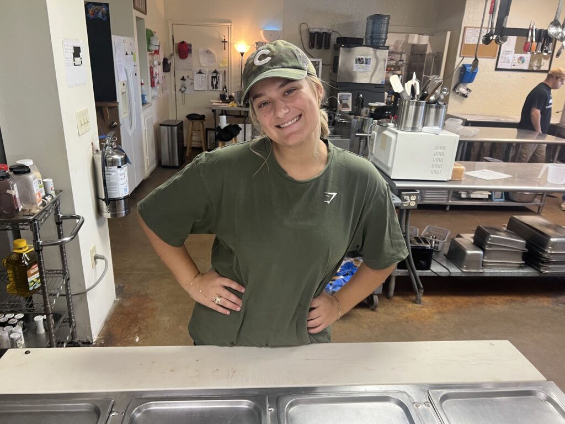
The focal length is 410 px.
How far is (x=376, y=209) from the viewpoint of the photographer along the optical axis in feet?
3.55

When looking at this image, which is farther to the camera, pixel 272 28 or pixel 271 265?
pixel 272 28

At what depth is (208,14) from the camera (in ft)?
22.6

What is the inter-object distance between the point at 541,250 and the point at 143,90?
15.8 ft

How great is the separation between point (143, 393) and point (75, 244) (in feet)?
4.91

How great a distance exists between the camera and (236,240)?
1.05 metres

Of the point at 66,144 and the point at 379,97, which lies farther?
the point at 379,97

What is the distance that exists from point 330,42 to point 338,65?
2.49ft

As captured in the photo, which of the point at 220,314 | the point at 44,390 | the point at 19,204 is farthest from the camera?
the point at 19,204

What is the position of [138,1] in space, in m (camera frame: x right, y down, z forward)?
(-1.74, -2.52, 4.89)

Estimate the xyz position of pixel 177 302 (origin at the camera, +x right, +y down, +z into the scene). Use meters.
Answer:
(-0.75, 0.65, 2.92)

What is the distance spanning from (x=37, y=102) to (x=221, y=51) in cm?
564

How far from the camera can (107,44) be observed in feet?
13.3

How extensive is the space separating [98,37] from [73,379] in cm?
398

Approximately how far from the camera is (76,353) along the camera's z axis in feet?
3.48

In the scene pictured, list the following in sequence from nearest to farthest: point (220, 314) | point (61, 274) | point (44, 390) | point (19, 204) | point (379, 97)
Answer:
1. point (44, 390)
2. point (220, 314)
3. point (19, 204)
4. point (61, 274)
5. point (379, 97)

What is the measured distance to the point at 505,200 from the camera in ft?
16.4

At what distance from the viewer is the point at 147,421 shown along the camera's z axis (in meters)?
0.86

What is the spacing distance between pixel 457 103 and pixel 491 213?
232cm

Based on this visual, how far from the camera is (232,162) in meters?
1.03

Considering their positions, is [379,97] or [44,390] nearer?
[44,390]

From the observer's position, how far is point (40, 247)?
176 cm

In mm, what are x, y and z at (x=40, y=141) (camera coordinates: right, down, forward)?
(-1162, -340, 1949)
